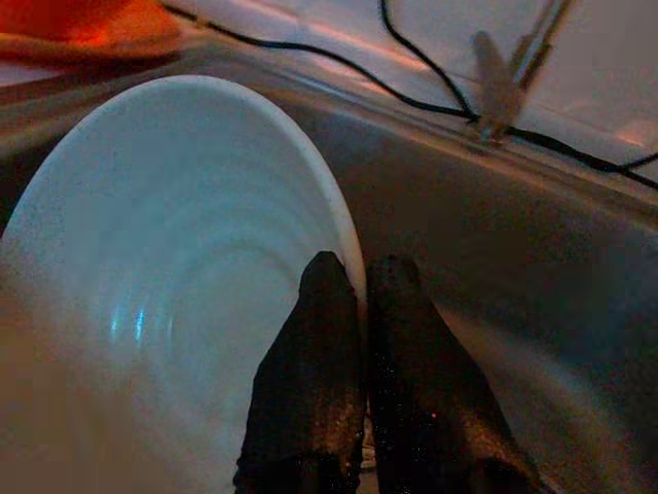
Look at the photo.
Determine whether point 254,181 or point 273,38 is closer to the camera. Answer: Point 254,181, I think.
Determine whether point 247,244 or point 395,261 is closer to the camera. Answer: Point 395,261, I think.
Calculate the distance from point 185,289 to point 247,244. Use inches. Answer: It's about 1.3in.
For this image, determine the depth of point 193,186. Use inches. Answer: Somewhere near 5.7in.
